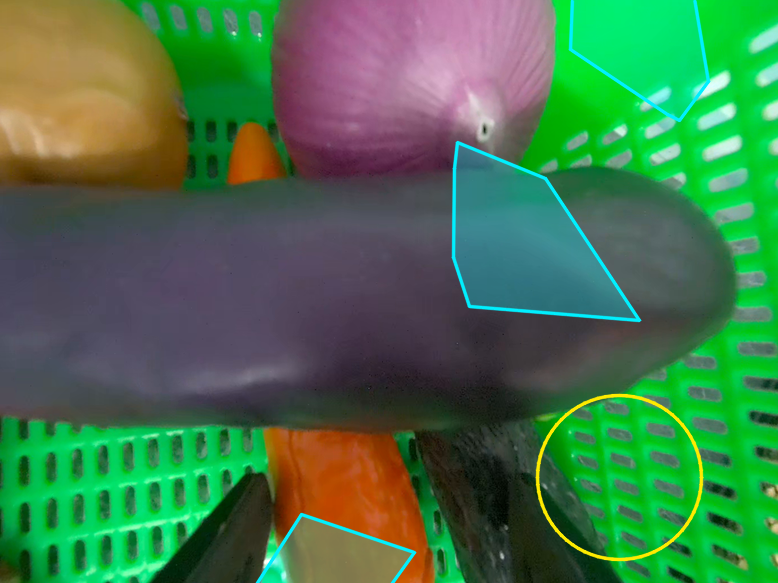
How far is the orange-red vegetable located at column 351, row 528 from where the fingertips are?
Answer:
1.2 cm
